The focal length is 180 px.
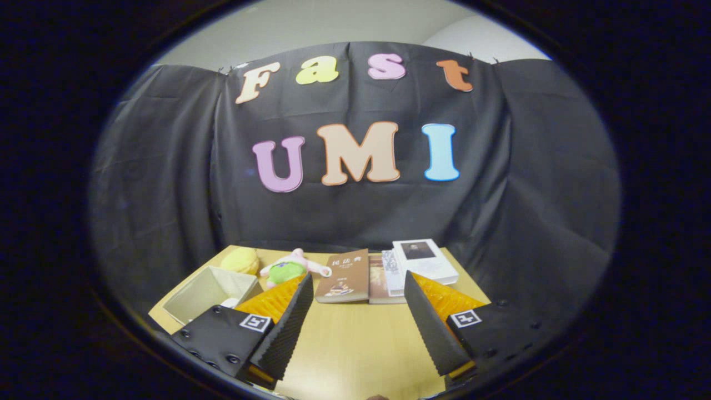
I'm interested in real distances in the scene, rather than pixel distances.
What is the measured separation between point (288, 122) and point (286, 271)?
809 millimetres

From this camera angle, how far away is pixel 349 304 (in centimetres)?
49.3

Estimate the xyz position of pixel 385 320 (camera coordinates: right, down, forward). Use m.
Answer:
(0.072, 0.369, 0.421)

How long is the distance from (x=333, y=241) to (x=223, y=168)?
0.853 metres

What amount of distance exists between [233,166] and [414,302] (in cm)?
116.3

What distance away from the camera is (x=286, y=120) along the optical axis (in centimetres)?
80.2

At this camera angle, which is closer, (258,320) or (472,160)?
(258,320)

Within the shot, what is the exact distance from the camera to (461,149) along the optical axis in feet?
2.495

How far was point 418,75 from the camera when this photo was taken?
67.0 centimetres

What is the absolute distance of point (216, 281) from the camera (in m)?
0.379

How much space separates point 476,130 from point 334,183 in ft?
2.640

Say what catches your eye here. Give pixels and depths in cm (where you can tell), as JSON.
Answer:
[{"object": "wooden bench", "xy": [355, 344]}, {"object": "black cloth wall", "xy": [361, 211], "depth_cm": 91.8}, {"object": "open storage box", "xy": [208, 291]}, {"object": "yellow toy", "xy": [240, 260], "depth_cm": 58.1}]

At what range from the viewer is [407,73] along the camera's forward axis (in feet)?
2.204

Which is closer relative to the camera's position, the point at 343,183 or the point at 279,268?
the point at 279,268

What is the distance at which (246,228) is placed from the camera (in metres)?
0.973

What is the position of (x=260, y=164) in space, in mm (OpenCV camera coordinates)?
(-552, -273, 877)

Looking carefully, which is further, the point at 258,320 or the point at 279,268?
the point at 279,268

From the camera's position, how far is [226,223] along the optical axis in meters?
0.926
